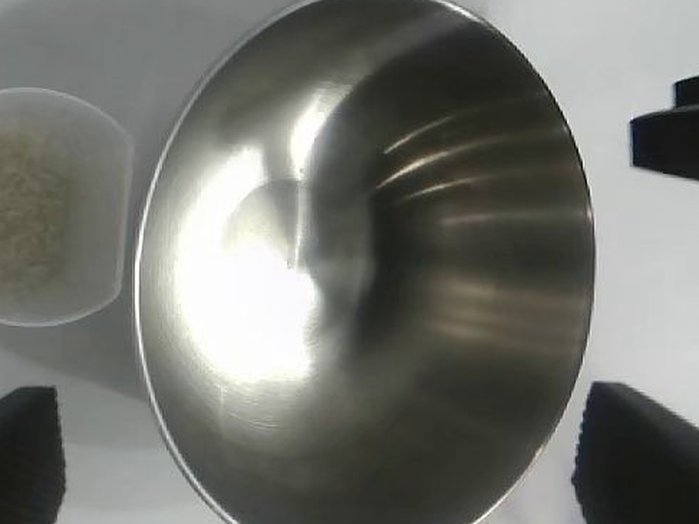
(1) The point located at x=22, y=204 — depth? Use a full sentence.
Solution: The point located at x=22, y=204 has a depth from the camera of 0.288 m.
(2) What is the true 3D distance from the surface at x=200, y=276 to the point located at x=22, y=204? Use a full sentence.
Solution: As the crow flies, the surface at x=200, y=276 to the point located at x=22, y=204 is 0.078 m.
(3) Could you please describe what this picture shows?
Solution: A shiny, empty metal bowl is seen from above, with a translucent container of pale grains to its left and dark gripper parts at the edges of the view.
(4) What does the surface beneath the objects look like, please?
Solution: It is a plain, pale white or light grey surface.
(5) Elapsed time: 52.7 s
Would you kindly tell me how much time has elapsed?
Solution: The elapsed time is 52.7 s.
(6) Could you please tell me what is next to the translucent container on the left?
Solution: A shiny metal bowl is next to it.
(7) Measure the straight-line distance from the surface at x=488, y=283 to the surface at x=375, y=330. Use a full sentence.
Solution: The 3D distance between the surface at x=488, y=283 and the surface at x=375, y=330 comes to 0.060 m.
